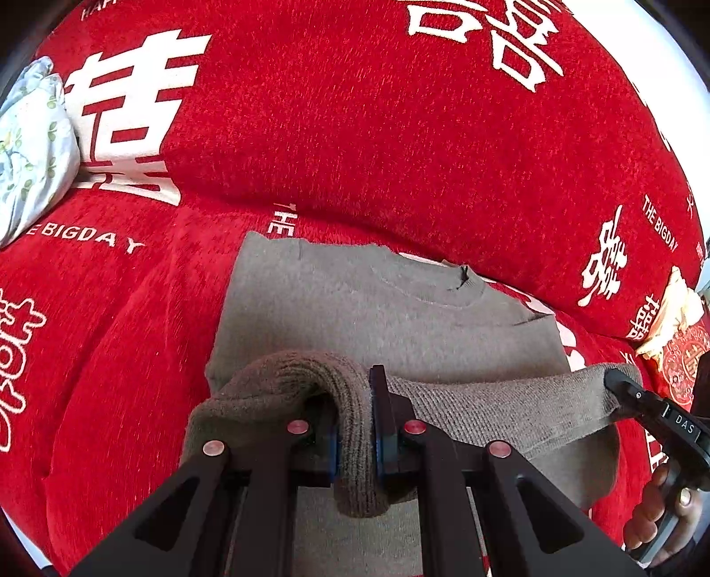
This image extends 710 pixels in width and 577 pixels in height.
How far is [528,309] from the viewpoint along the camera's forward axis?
371 millimetres

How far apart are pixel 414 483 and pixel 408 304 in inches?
8.99

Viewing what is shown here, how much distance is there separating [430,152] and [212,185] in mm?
273

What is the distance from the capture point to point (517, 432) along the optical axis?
5.01 inches

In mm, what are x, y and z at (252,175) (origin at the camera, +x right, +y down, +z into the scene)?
(-123, -150, 279)

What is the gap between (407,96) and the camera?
233 mm

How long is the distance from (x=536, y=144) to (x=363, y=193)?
24.2 centimetres

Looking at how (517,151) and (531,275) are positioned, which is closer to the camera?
(517,151)

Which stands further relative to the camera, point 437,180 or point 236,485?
point 437,180

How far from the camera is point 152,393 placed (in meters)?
0.148

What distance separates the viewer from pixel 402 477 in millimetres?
68

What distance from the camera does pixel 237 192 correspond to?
1.009 feet

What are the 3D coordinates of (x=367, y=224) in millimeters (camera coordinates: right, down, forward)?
(12, -100, 340)

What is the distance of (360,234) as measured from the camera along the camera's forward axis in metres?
0.359

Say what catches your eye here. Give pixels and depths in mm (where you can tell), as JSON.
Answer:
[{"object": "crumpled pale floral cloth", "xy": [31, 147]}, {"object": "red sofa cover", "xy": [355, 133], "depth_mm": 252}, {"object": "small grey knit sweater", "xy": [368, 306], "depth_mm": 264}]

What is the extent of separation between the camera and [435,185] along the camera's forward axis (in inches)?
11.30

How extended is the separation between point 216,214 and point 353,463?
1.211ft

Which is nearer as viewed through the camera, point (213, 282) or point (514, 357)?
point (213, 282)
